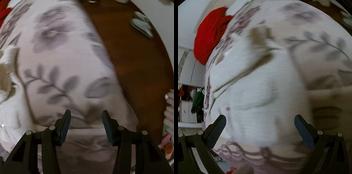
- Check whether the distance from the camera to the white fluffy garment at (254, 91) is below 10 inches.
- Yes.
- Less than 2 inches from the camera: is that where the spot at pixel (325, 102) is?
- No.
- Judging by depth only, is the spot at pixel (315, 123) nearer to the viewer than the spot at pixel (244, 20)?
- Yes.
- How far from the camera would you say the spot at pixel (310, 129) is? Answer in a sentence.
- The camera is 2.8 inches from the spot at pixel (310, 129).
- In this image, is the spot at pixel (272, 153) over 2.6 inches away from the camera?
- Yes.
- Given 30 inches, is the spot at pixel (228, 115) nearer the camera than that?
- Yes.
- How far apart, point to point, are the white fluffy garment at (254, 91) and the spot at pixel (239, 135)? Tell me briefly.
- Roughly 5.9 inches in a straight line.
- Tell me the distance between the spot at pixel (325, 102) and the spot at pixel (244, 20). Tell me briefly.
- Best guess: 26.7 inches.
